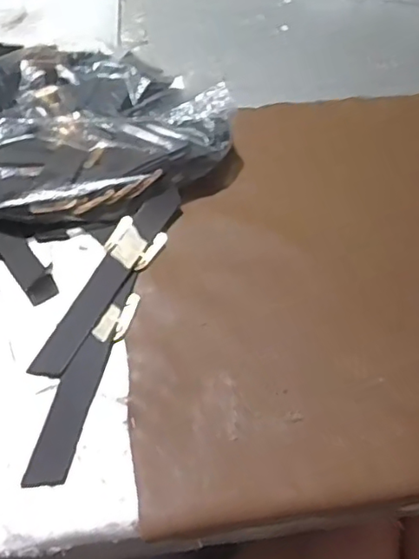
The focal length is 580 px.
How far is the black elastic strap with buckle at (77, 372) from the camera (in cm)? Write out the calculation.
Edge pixels: (129, 277), (51, 486)
True size ≈ 18.8 cm
Size in pixels = √((129 - 51)² + (486 - 277)²) = 223 px
Depth = focal length × true size / size in pixels = 580 × 18.8 / 223 = 48.9 cm
